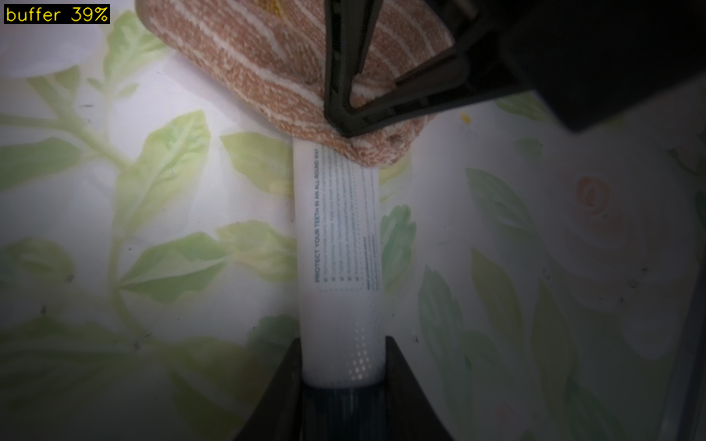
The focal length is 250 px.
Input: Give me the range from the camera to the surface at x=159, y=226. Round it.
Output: 10 cm.
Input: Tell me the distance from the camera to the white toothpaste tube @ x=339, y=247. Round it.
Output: 9 cm.
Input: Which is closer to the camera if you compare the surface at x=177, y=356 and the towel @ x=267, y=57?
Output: The surface at x=177, y=356.
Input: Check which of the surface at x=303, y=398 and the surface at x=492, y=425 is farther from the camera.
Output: The surface at x=492, y=425.
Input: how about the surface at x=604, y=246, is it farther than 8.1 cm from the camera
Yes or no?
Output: Yes.
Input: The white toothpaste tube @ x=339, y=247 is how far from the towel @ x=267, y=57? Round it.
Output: 9 cm.
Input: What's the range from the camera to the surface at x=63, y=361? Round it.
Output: 8 cm.
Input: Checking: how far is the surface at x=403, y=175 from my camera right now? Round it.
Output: 13 cm.
